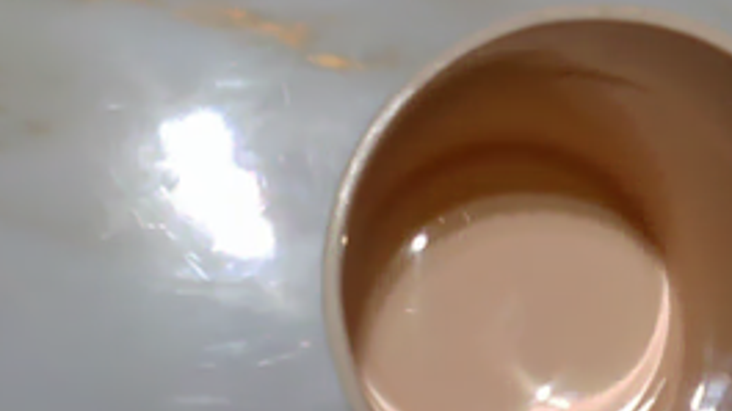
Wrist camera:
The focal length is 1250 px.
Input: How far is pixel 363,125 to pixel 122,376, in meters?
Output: 0.106
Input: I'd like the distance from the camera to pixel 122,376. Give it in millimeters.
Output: 374
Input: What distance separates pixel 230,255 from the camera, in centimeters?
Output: 37.9
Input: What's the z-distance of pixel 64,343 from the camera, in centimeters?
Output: 37.4
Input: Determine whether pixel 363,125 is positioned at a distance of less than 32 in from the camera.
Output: yes
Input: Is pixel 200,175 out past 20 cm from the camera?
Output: yes
